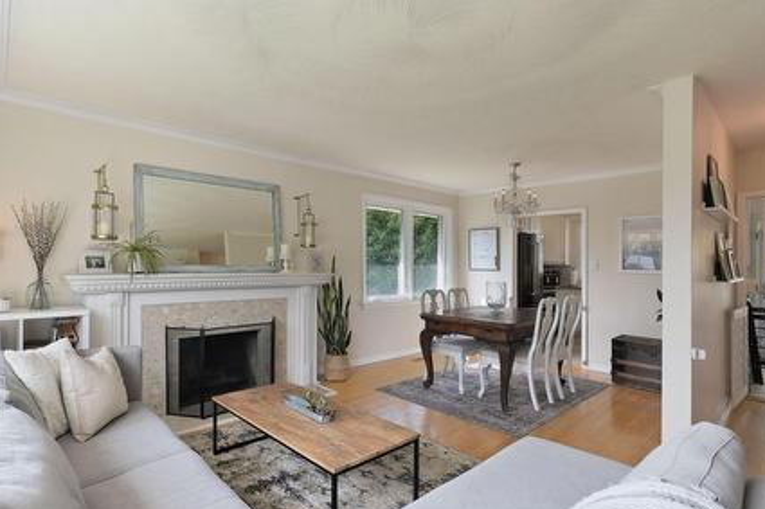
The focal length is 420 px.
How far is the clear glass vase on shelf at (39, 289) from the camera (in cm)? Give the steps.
Opposite edges: (39, 274), (39, 310)
Physical span ≈ 23.7 cm
Span in the image = 310 - 274 = 36 px
Depth = focal length × physical span / span in the image = 420 × 23.7 / 36 = 276.5 cm
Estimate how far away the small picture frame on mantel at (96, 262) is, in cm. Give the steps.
Opposite edges: (80, 260), (112, 260)
Physical span ≈ 22.5 cm
Span in the image = 112 - 80 = 32 px
Depth = focal length × physical span / span in the image = 420 × 22.5 / 32 = 295.3 cm
